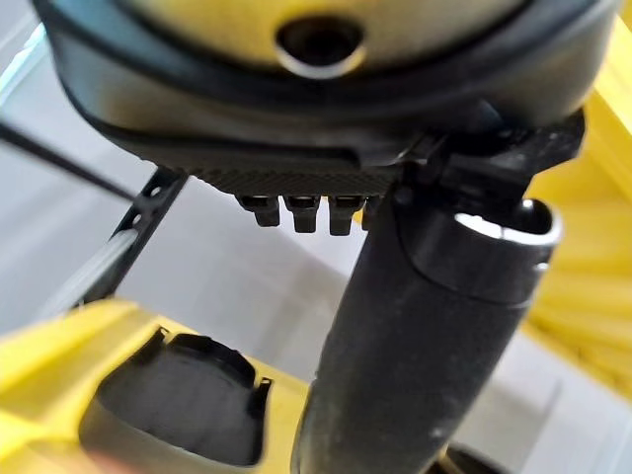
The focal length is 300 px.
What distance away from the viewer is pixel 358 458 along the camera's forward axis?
0.269 ft

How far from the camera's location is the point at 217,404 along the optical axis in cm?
19.8

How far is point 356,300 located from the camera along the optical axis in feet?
0.246

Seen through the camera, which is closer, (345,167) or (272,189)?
(345,167)

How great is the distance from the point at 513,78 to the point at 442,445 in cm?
8.2

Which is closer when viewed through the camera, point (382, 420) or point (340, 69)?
point (340, 69)

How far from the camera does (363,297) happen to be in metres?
0.073

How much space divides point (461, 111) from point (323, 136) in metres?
0.024

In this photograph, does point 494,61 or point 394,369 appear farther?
point 394,369

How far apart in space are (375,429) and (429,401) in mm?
17

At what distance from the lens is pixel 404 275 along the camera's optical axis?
0.213 ft

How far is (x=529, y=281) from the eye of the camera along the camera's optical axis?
0.199ft

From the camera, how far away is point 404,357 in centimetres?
6.8

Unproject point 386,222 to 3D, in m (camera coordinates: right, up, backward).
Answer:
(0.013, 0.006, -0.067)

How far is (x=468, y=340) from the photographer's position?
0.212 feet

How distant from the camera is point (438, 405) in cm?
7.1

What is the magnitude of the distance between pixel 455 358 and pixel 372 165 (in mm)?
46

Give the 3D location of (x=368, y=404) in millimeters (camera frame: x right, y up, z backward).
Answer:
(10, -40, -76)

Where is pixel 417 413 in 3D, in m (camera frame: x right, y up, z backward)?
(0.021, -0.040, -0.072)

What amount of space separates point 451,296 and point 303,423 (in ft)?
0.229

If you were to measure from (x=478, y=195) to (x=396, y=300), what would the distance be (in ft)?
0.091
